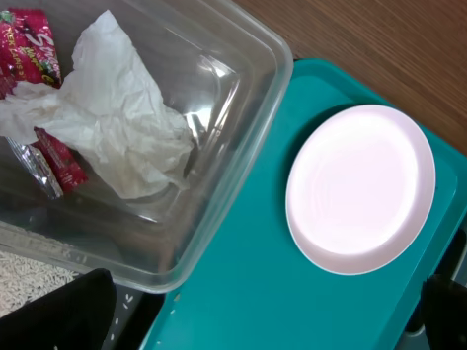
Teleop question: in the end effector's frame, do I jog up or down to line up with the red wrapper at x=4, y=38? Up.
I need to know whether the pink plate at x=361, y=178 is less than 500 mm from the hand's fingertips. Yes.
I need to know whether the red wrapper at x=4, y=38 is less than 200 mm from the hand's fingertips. No.
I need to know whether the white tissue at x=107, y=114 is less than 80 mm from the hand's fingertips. No.
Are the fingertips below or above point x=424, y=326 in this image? Above.
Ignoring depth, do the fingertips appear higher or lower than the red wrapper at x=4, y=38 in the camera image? Lower.
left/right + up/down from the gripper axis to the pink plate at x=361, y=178 Right by 103 mm / down by 90 mm.
